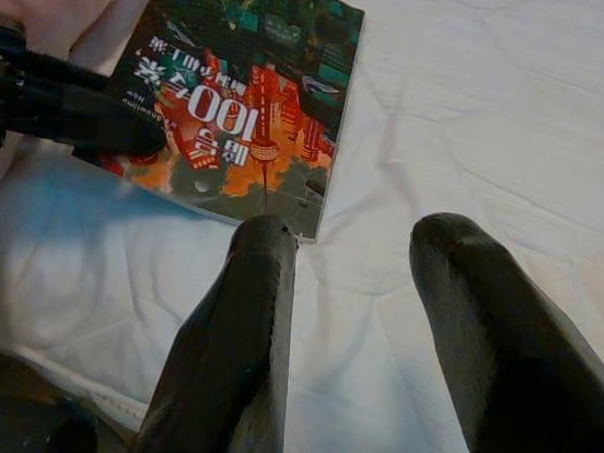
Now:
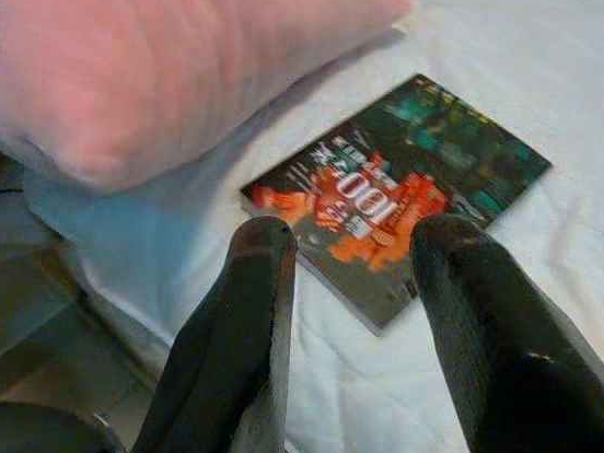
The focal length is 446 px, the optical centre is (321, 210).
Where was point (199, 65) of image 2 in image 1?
out of view
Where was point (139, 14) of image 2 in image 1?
out of view
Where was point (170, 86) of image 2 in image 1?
out of view
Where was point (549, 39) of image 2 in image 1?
out of view
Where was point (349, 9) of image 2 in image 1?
out of view
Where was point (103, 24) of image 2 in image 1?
out of view
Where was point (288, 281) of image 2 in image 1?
on the gripper
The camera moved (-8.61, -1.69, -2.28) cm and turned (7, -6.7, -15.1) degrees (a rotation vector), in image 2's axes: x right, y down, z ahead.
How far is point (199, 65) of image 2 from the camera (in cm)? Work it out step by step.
Match in image 1: out of view, so can't triangulate
Estimated depth ≈ 28.3 cm
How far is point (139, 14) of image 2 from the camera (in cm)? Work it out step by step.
Match in image 1: out of view, so can't triangulate
Estimated depth ≈ 27.6 cm
